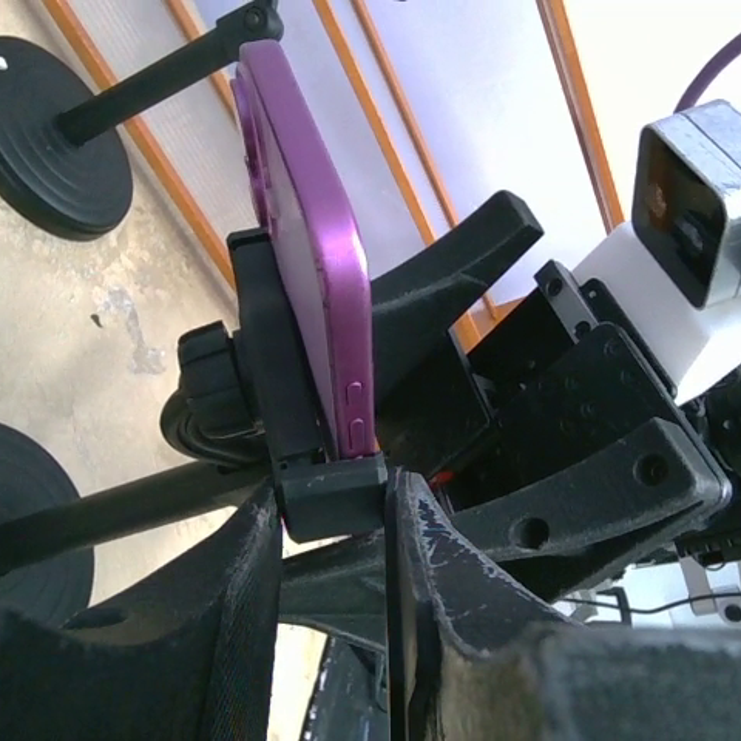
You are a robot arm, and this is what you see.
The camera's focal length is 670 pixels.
Question: Tell me how far into the scene the phone stand located at column 37, row 124 sits, measured from the camera. Give it in m.
Answer: 0.345 m.

Question: L/R offset to the phone stand located at column 37, row 124 from the tips, in m?
Answer: 0.172 m left.

Question: Is the gripper pointing at the purple phone tightly enough, meaning within 0.03 m? Yes or no?
Answer: No.

